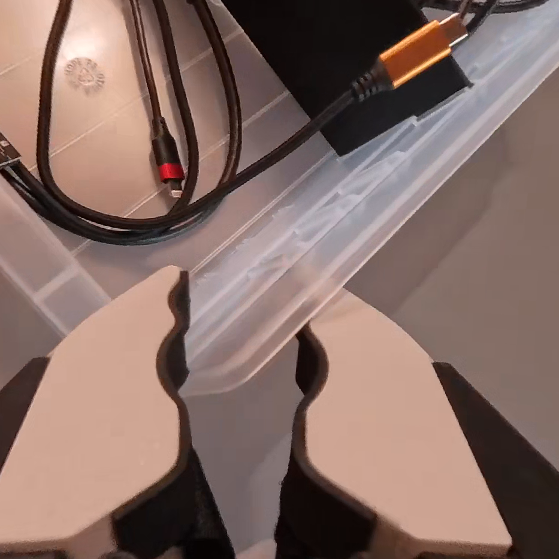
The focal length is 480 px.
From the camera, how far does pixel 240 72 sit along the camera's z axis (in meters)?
0.217

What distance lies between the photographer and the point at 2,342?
16.3 cm

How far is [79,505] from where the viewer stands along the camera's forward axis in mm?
63

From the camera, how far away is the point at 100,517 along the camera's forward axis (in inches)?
2.43

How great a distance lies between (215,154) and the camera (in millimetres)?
206

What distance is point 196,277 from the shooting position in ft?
0.647

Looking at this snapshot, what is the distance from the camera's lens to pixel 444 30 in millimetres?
151

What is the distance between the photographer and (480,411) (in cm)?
8.5
